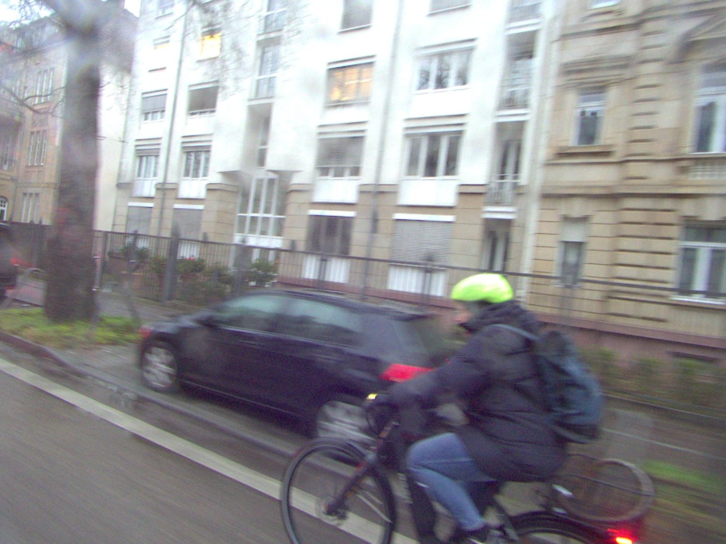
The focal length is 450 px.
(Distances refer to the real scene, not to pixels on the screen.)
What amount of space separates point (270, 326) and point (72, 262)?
4892 mm

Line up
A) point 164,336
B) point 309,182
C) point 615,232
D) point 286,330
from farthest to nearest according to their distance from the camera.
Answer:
point 309,182 > point 615,232 > point 164,336 > point 286,330

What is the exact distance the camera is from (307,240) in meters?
17.8

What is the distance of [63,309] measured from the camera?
737 centimetres

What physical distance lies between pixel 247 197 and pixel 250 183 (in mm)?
684

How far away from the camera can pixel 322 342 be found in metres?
4.39

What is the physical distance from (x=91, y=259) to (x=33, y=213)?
27.1m

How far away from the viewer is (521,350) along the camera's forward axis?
1902mm

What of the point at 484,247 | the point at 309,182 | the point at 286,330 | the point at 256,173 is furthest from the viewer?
the point at 256,173

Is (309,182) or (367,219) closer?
(367,219)

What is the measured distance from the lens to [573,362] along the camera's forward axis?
73.1 inches

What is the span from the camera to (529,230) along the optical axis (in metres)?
13.8

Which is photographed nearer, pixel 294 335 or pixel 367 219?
pixel 294 335

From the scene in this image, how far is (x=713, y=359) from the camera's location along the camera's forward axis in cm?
1138

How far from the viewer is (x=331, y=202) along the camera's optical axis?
1754cm

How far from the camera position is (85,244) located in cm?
757

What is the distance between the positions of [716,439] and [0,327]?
10980 millimetres

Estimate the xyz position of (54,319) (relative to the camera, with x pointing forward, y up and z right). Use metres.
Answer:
(7.37, -0.77, -5.24)

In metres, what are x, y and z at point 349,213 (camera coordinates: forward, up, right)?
(16.88, 2.12, -0.52)

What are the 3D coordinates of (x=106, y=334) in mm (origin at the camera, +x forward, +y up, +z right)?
(7293, -1002, -4290)

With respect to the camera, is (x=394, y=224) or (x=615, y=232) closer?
(x=615, y=232)

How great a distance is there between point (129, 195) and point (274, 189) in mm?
8652

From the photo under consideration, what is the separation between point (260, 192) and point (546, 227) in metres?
13.4
